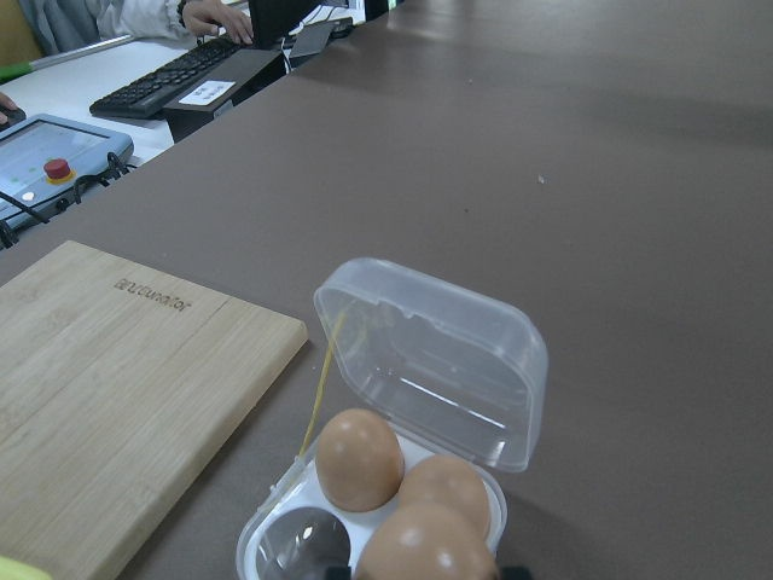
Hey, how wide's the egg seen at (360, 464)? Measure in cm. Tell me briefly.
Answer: The width of the egg seen at (360, 464) is 4.1 centimeters.
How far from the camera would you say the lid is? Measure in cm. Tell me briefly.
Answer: The lid appears at a camera distance of 27.2 centimeters.
